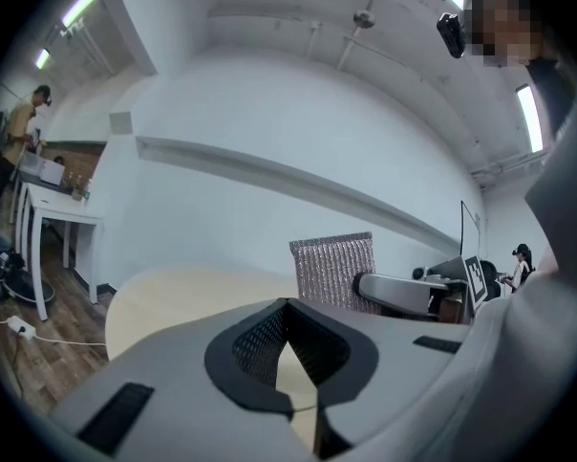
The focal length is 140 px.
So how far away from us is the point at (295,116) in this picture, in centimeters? Around 97.8 centimeters.
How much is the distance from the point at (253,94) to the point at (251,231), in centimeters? Around 120.9 centimeters.
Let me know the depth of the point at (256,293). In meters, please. Around 0.584 meters.
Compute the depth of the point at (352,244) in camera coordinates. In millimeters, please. Around 148 millimeters.
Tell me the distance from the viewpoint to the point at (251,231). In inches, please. Around 40.6 inches.
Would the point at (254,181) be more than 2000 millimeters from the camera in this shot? Nope.
